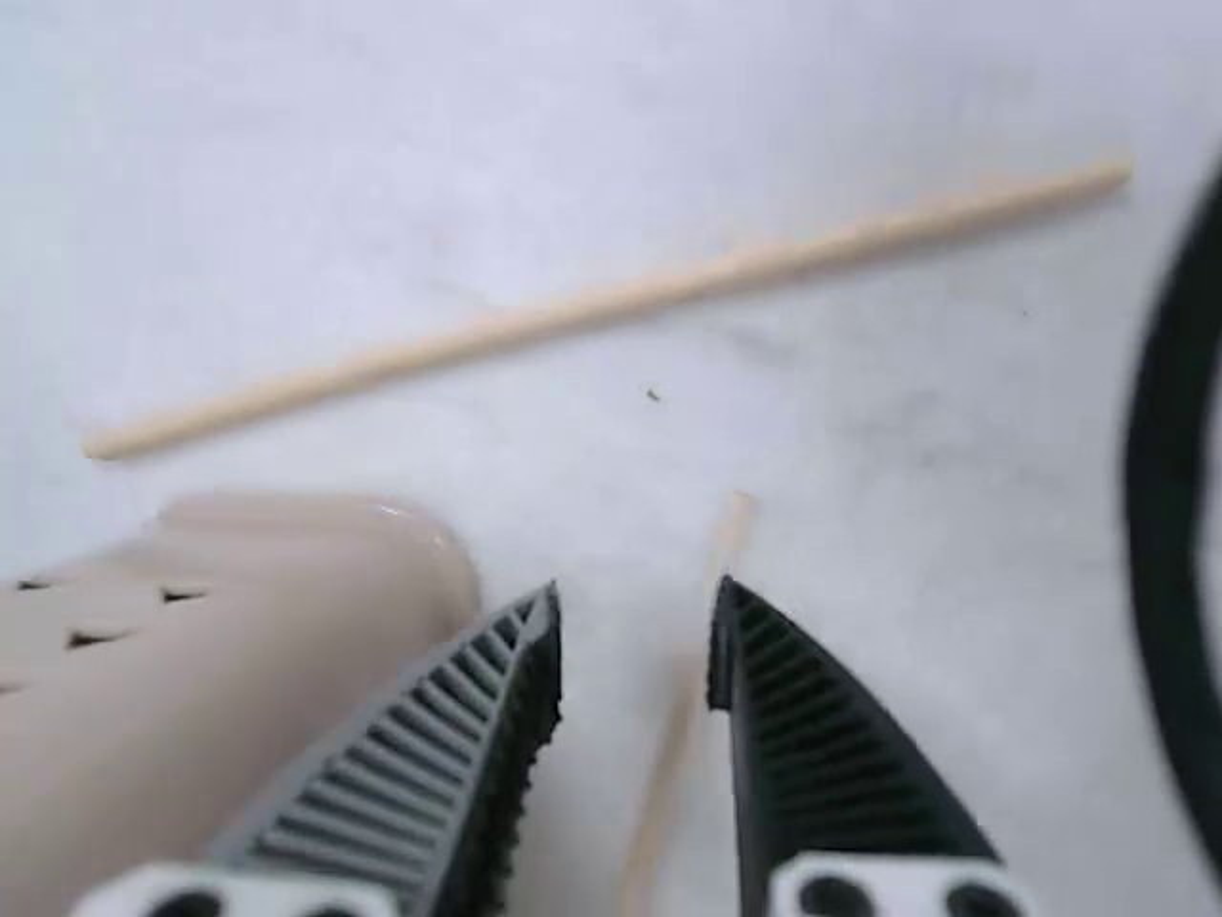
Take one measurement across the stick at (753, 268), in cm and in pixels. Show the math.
Physical span ≈ 19.0 cm
Edges: (83, 444), (1128, 170)
Span in pixels = √((1128 - 83)² + (444 - 170)²) = 1080 px
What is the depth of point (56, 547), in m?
0.182
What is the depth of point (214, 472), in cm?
16.9
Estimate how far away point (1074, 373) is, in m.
0.132
